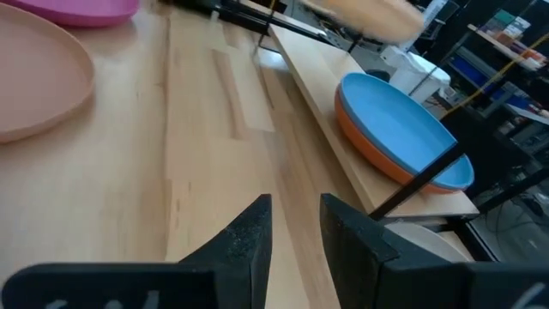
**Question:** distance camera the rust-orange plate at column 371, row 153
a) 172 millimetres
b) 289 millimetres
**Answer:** b

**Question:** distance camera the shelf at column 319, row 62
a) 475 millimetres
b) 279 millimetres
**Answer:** a

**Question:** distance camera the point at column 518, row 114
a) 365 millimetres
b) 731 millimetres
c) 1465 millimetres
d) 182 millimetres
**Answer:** d

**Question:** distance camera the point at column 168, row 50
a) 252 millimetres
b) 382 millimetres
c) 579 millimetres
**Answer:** b

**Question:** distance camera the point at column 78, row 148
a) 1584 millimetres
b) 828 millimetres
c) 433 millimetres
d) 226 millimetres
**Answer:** d

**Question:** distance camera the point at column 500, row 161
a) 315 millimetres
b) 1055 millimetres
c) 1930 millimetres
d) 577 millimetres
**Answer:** c

